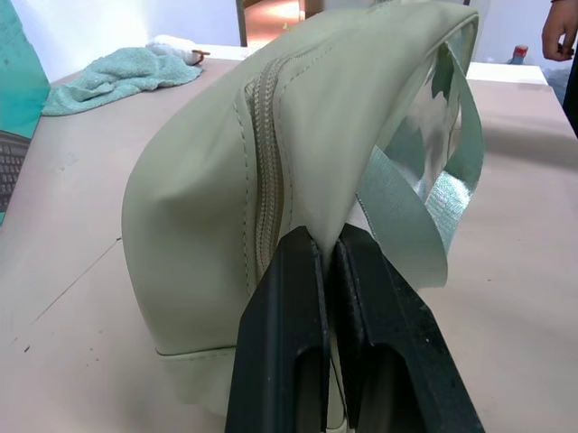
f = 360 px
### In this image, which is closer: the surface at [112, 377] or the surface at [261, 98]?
surface at [261, 98]

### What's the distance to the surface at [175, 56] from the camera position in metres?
0.608

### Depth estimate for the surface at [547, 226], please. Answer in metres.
0.290

